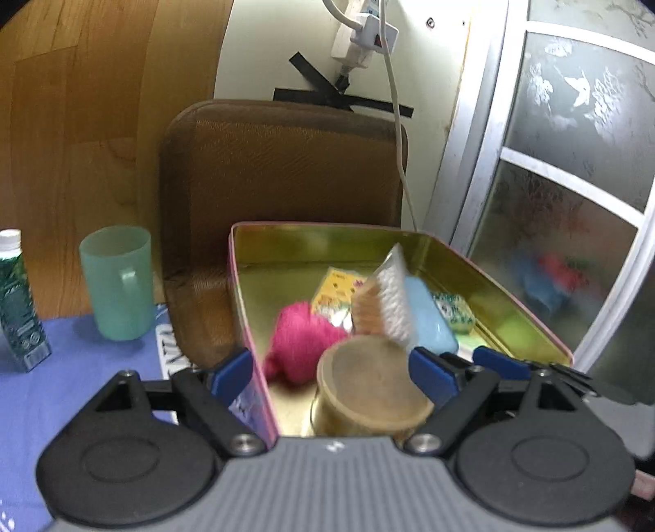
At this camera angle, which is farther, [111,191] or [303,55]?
[303,55]

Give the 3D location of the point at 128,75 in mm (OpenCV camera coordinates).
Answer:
(-218, -216, 209)

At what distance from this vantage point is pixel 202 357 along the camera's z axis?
24.9cm

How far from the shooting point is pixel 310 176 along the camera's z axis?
36.4cm

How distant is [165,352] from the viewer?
24.4 cm

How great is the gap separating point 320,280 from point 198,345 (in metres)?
0.178

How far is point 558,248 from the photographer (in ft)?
1.275

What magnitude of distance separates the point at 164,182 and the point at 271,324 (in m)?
0.198

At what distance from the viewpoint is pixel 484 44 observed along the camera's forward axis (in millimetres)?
363

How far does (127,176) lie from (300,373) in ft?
0.934

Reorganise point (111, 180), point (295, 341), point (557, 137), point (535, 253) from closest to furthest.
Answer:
point (295, 341) → point (111, 180) → point (557, 137) → point (535, 253)

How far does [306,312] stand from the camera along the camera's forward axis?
0.823 feet

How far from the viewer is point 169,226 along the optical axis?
1.012 ft

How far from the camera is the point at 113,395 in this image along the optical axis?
71 mm

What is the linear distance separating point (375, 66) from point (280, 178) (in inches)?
8.54

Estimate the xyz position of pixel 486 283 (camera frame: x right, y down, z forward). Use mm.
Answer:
(192, 4, 354)

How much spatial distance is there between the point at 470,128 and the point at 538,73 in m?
0.175

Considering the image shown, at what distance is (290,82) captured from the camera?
0.310 metres

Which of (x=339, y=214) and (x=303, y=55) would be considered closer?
(x=303, y=55)

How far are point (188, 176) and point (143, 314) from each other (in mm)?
152

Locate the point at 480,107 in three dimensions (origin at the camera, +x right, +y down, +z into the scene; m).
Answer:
(0.254, -0.302, 0.424)

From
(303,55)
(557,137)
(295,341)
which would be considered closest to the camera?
(295,341)

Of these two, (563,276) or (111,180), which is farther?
(563,276)
